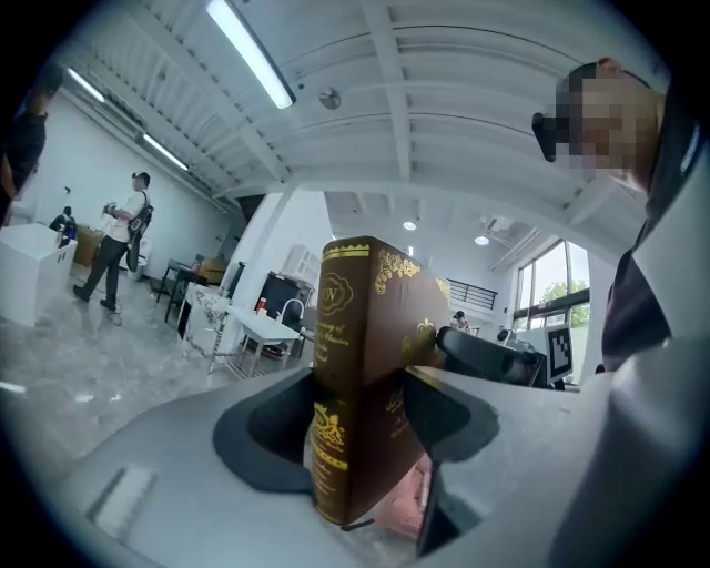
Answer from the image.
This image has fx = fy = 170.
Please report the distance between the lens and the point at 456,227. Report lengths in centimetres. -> 600.7 cm
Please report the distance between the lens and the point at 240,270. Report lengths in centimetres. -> 221.8 cm
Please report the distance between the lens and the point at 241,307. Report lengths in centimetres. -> 171.7 cm
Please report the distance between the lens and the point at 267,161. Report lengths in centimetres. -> 183.1 cm
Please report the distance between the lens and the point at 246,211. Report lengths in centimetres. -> 321.4 cm
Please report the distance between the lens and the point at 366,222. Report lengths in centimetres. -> 748.5 cm
